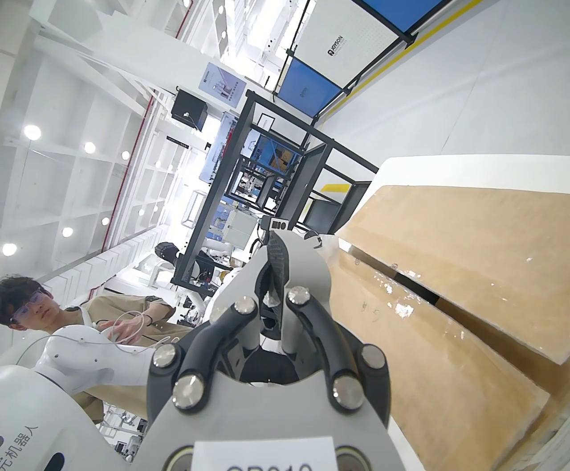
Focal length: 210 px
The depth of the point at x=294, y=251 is 10.2cm.
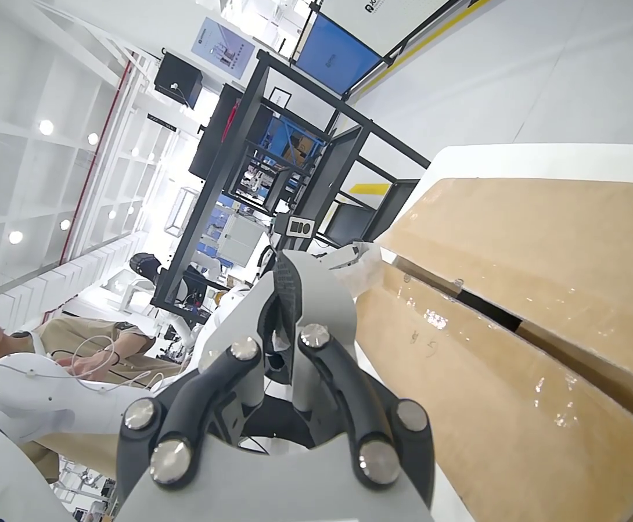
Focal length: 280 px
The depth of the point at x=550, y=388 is 17.7cm.
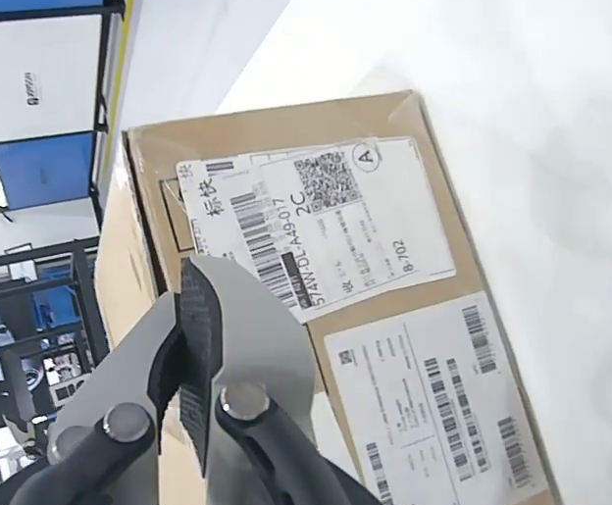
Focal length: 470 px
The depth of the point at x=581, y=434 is 25.4cm.
